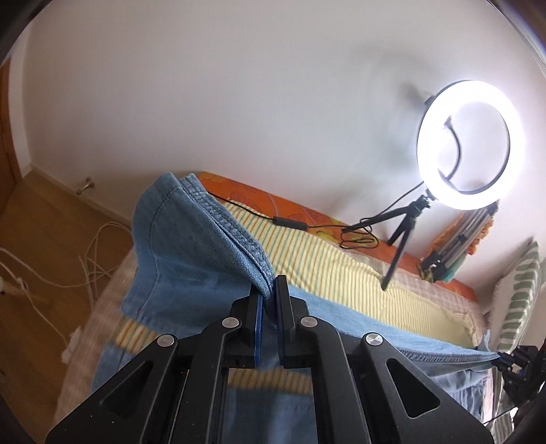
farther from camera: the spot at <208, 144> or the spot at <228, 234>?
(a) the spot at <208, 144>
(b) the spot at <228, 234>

a

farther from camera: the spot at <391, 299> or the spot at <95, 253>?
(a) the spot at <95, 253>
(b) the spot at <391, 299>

a

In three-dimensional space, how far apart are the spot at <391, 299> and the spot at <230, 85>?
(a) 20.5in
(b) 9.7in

a

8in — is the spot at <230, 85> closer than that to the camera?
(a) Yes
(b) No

b

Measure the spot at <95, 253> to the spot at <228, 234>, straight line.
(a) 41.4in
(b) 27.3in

b

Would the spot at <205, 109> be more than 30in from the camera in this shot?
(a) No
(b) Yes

a

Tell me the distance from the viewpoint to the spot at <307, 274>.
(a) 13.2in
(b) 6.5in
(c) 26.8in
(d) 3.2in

a

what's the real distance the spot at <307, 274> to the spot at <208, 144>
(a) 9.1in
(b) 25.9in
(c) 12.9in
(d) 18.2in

c

